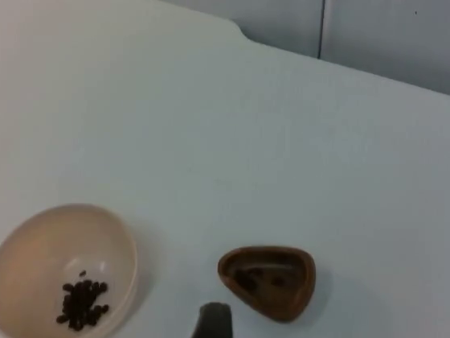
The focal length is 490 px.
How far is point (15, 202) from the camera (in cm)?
59.8
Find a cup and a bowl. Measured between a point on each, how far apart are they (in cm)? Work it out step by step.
Cup: at (267, 281), depth ≈ 47.2 cm
Bowl: at (59, 274), depth ≈ 51.7 cm
Offset in the image plane ≈ 21.3 cm
Depth offset = 51.7 - 47.2 = 4.5 cm
Straight-line distance = sqrt(offset in the image plane^2 + depth offset^2) = sqrt(21.3^2 + 4.5^2) = 21.8 cm
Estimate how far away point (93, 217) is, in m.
0.499
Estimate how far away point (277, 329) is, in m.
0.465
